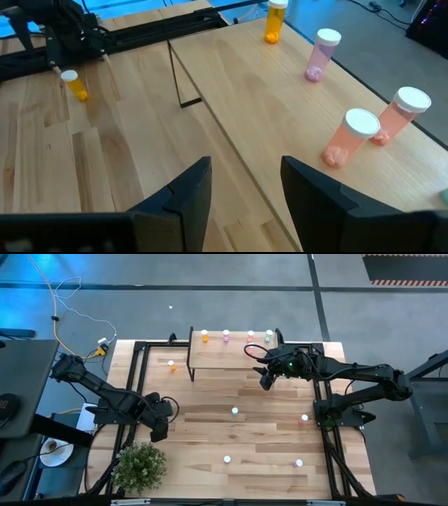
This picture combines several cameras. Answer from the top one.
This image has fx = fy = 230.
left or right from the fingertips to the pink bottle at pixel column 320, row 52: right
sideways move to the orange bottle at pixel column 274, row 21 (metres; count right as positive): 0.055
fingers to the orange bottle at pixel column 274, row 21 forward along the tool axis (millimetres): 259
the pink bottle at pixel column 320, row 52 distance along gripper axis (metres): 0.184
